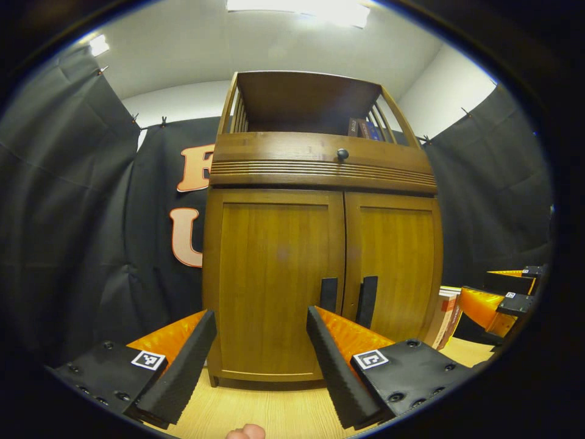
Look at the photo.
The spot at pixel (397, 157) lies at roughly 43 cm from the camera.
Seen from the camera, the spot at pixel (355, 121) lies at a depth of 67 cm.
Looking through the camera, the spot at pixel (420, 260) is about 38 cm away.
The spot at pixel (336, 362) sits 7 cm from the camera.
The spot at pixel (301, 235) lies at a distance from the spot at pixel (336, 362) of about 31 cm.
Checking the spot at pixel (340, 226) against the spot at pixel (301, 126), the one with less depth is the spot at pixel (340, 226).
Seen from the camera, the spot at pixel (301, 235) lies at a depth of 38 cm.
